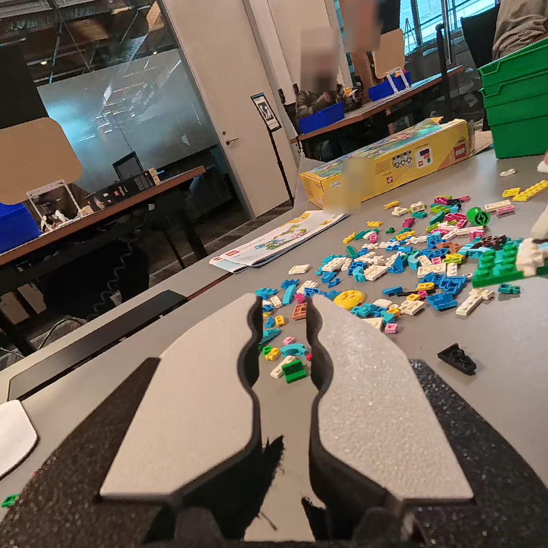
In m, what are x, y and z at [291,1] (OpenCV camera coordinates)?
(0.219, -3.095, 4.674)

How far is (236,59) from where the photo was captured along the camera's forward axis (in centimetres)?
437.9

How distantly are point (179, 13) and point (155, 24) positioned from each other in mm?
279

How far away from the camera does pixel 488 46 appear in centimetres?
194.0

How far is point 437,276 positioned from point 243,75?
4.69 metres

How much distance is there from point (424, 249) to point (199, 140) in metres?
4.20

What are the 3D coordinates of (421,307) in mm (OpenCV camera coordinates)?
(119, 30, 283)

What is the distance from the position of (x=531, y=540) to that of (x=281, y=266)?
459 millimetres

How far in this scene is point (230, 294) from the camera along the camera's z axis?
479 millimetres

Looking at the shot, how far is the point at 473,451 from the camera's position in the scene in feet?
0.21

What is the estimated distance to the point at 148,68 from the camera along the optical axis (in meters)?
3.90

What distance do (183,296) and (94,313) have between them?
4.270ft

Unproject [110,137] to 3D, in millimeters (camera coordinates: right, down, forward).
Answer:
(-1570, -1264, 3729)

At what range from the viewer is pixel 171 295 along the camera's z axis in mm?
576

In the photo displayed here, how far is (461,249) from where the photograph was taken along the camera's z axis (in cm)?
33.9

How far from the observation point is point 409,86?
2825mm

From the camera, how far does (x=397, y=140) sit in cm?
68.3
